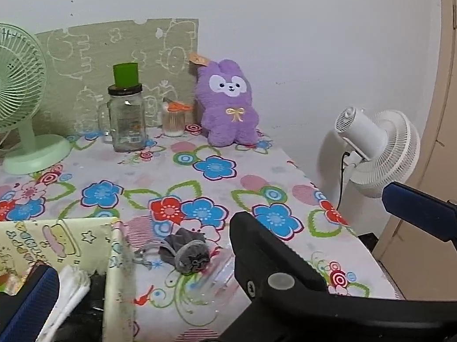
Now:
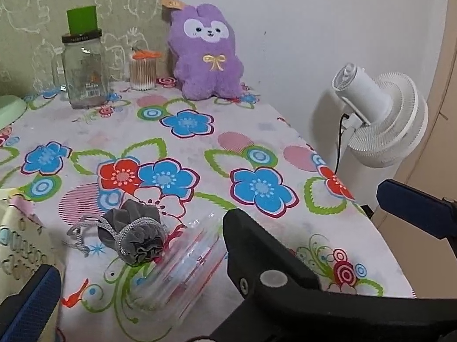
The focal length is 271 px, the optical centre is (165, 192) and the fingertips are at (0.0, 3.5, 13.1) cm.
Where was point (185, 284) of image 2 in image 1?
[226, 285]
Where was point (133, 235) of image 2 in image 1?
[189, 252]
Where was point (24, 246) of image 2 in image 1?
[125, 256]
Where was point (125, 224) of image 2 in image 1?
[182, 245]
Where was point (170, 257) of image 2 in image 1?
[213, 268]
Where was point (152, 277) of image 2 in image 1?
[201, 282]
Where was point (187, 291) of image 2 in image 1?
[227, 290]
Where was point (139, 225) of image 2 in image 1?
[193, 245]
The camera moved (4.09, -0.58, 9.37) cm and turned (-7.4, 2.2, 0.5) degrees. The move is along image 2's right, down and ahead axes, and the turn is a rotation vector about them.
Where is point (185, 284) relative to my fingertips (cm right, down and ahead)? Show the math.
Match in image 1: (226, 285)
Lens distortion: too large to triangulate
Depth by eye ≈ 19.6 cm
Right of the camera ≈ 1.6 cm
Down from the camera ≈ 7.0 cm
Offset = (right, down, depth) - fingertips = (1.6, 7.0, 19.6) - (0.0, 3.5, 13.1) = (1.6, 3.5, 6.5) cm
Between the fingers? no
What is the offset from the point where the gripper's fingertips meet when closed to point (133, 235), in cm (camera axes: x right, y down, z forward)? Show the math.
Match in image 1: (189, 252)
Lens distortion: small
Without the rotation = (189, 252) rotated by (7.4, -2.2, -0.5) degrees = (179, 216)
Parallax in x = 179 - 133 = 46 px
Pixels from centre = 179 - 165 = 14 px
Depth = (focal length × move right - pixels from centre × move ahead) / parallax = (271 × 4.09 - 14 × 9.37) / 46 = (1108.39 - 131.18) / 46 = 977.21 / 46 = 21.2 cm
Right of the camera = (x - centre x) × depth / focal length = (133 - 165) × 21.2 / 271 = -2.5 cm
Down from the camera = (y - centre y) × depth / focal length = (235 - 192) × 21.2 / 271 = 3.4 cm
Offset = (right, down, depth) - fingertips = (-2.5, 3.4, 21.2) - (0.0, 3.5, 13.1) = (-2.5, -0.1, 8.1) cm
Between the fingers? no
